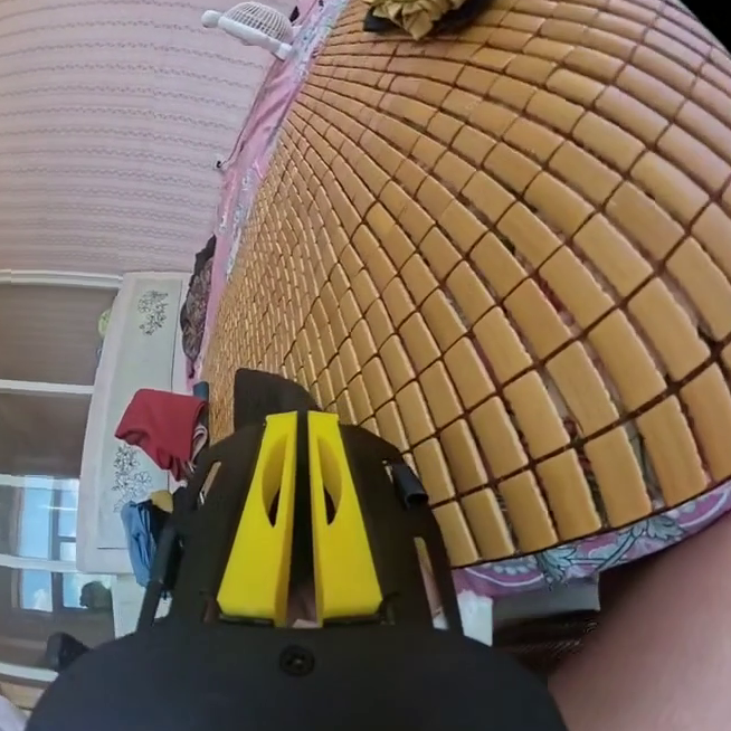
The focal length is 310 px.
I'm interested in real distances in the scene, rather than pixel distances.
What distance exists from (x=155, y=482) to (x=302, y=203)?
131.8 centimetres

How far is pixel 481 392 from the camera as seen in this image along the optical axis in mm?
160

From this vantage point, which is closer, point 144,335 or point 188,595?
point 188,595

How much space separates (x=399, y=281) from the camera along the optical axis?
8.77 inches

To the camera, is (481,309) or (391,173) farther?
(391,173)

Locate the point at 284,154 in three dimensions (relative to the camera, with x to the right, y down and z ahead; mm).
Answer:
(-131, -403, 513)

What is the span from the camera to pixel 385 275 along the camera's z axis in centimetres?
23.7

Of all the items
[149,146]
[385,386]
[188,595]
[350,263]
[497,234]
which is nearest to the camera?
[188,595]

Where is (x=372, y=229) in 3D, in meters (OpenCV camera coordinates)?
(0.009, -0.115, 0.257)

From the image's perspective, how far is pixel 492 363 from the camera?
0.156 meters

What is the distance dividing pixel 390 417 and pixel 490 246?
12.3 cm

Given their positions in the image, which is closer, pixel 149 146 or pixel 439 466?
pixel 439 466

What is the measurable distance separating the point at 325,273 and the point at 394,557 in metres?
0.295

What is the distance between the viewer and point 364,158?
0.277 metres

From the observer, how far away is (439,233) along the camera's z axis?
0.194 meters

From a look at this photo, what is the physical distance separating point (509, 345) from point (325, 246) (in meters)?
0.238

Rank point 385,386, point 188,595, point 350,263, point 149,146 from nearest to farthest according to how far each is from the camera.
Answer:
point 188,595 < point 385,386 < point 350,263 < point 149,146

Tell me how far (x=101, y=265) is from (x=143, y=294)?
44.8 centimetres

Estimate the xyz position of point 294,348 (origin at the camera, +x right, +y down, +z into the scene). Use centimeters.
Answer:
(-8.3, -2.2, 36.6)

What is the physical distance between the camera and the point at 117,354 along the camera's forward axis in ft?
4.377

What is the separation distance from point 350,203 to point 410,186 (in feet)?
0.291

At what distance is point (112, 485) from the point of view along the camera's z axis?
0.995 m

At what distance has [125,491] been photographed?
3.324 ft
